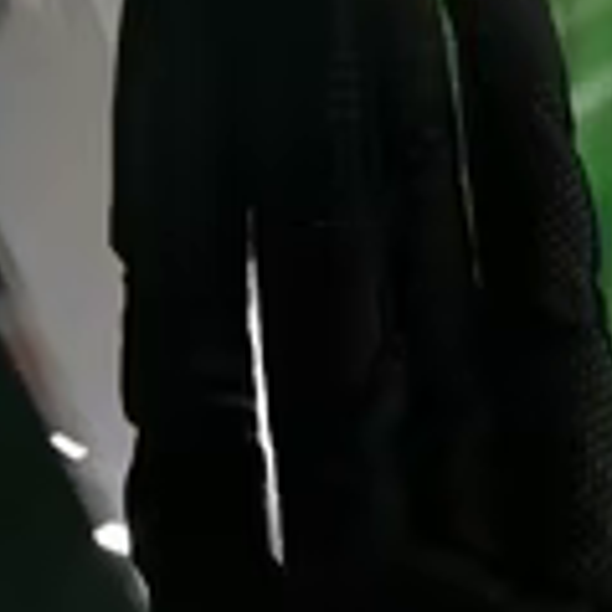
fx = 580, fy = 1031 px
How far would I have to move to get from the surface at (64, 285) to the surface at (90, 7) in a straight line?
~93 cm
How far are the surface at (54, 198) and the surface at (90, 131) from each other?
~35 cm
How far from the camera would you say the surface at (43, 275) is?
~350 cm
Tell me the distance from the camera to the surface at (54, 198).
~334 cm
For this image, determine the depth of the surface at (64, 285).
~346 cm
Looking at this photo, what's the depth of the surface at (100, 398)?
~357 cm
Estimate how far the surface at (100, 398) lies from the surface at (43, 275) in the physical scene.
~48 cm
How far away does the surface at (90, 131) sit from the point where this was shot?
~315 cm
